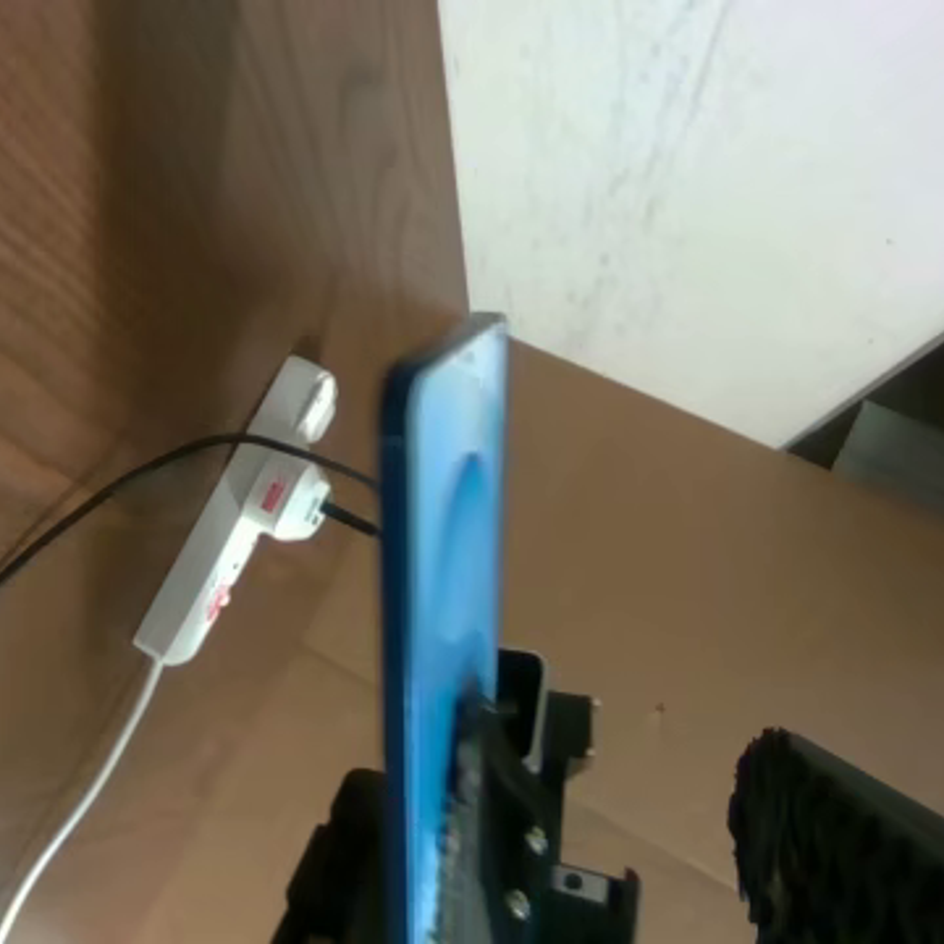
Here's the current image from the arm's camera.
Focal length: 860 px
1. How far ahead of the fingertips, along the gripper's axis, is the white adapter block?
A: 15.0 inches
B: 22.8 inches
A
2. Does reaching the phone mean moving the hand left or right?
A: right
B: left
A
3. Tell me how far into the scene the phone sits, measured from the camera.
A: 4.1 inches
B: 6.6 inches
B
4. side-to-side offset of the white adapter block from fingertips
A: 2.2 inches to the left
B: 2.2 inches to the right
A
